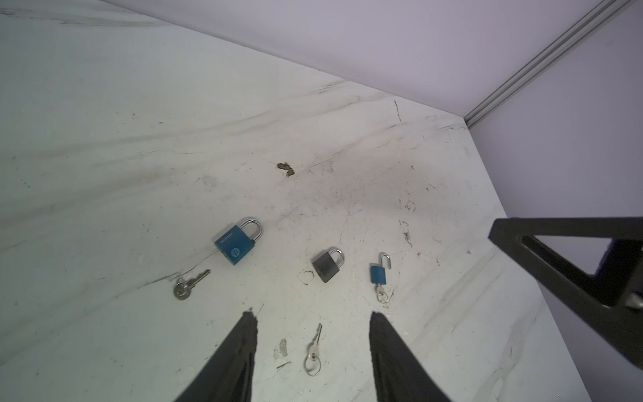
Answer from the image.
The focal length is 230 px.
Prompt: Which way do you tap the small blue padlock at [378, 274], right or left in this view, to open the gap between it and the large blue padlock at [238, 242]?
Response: right

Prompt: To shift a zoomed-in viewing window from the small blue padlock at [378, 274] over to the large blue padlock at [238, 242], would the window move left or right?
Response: left

